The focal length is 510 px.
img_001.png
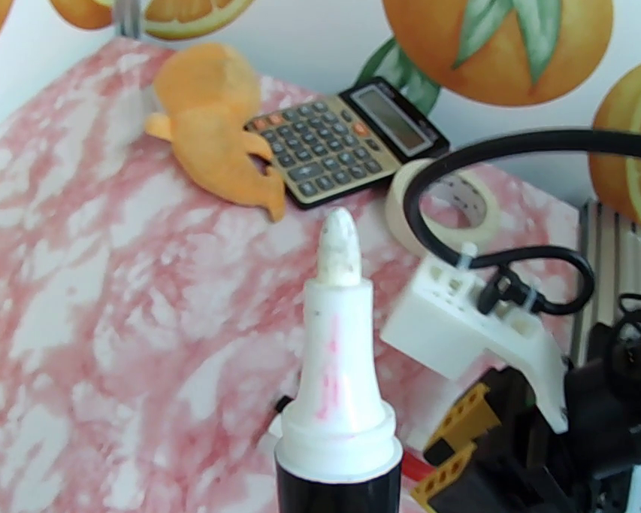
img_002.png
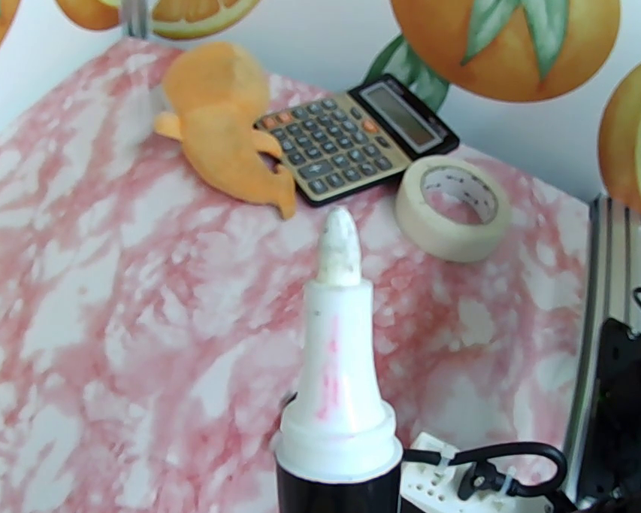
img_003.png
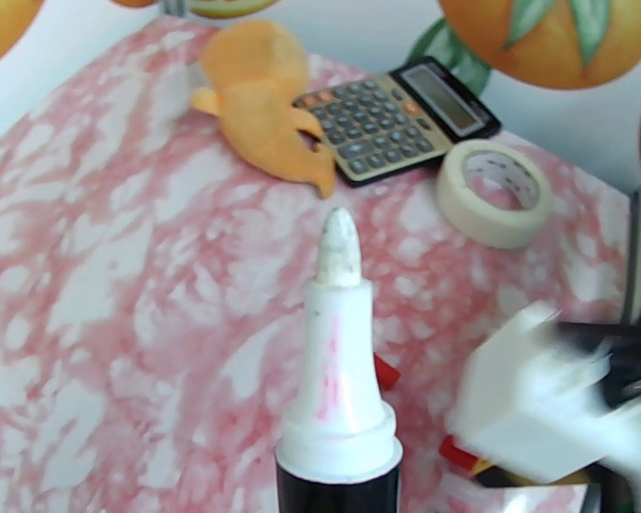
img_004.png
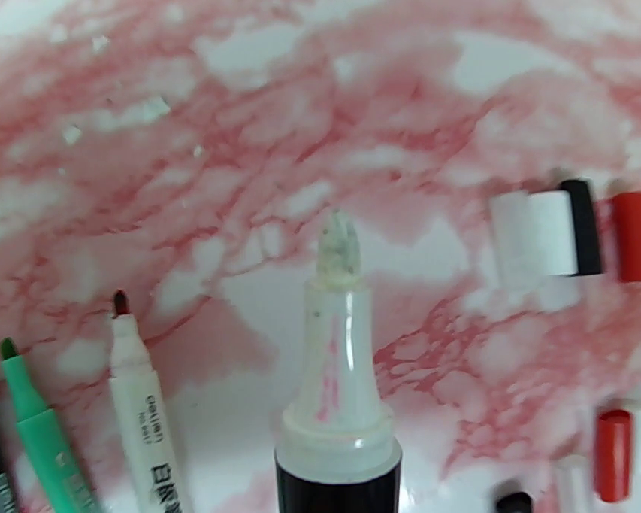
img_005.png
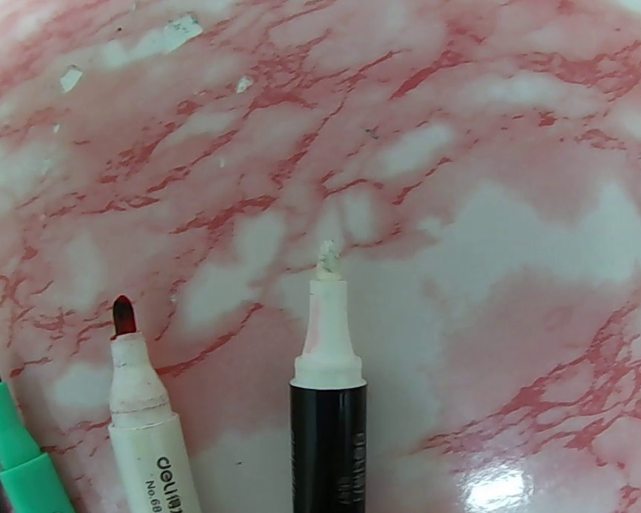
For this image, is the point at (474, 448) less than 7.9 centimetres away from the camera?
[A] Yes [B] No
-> [B]
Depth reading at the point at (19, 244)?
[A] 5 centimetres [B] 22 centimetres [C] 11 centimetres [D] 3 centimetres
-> [C]
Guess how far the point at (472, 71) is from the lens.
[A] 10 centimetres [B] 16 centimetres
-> [A]
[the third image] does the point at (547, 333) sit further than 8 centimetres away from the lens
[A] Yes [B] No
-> [A]
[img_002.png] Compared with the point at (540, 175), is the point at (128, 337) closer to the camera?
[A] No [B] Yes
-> [B]
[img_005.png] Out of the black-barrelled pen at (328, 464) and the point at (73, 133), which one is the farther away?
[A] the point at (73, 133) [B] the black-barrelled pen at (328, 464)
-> [A]
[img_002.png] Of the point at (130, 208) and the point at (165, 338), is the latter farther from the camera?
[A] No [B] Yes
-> [A]
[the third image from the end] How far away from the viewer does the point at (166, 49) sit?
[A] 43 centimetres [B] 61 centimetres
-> [B]
